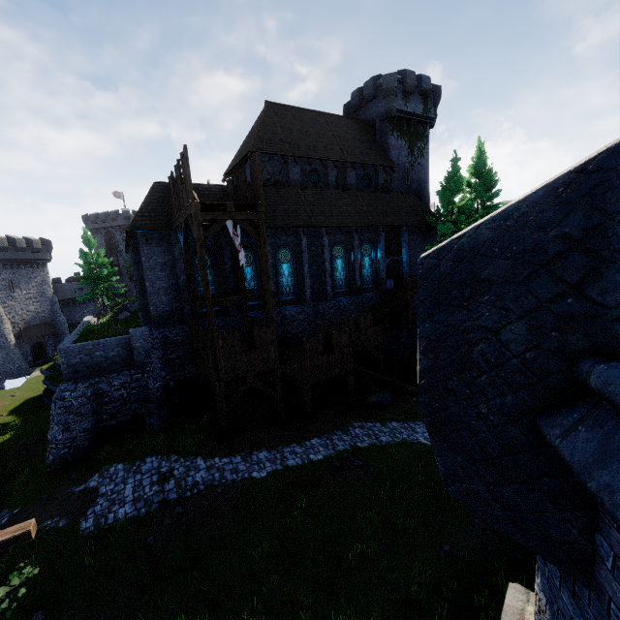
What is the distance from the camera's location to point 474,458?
209cm

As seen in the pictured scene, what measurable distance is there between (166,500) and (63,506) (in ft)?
13.8

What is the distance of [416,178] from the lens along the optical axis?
33.5m

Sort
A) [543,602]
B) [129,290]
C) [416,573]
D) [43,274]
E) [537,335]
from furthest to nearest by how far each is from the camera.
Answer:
[129,290]
[43,274]
[416,573]
[543,602]
[537,335]

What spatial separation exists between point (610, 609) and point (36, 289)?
193 ft

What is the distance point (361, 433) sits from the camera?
55.6ft

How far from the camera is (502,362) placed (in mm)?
1831

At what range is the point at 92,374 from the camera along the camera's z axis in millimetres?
17172

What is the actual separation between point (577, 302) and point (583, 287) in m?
0.08

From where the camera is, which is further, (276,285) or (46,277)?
(46,277)

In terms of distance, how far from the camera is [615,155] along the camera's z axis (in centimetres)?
130

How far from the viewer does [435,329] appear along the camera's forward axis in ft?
7.22

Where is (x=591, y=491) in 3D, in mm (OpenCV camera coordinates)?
(1123, 725, 1237)

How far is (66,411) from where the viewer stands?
1577 cm

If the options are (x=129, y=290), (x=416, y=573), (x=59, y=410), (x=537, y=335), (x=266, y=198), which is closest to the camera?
(x=537, y=335)

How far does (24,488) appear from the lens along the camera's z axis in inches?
571

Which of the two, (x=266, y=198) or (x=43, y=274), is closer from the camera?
(x=266, y=198)

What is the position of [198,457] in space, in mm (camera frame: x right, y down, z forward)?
(-4988, 6586, 13820)

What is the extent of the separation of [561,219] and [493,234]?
32 centimetres

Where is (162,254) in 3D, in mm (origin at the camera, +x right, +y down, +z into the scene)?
(-9092, -3428, 19078)

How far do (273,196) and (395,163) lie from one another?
51.4 feet

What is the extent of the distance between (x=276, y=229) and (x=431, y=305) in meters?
21.6

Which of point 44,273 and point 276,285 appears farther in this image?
point 44,273
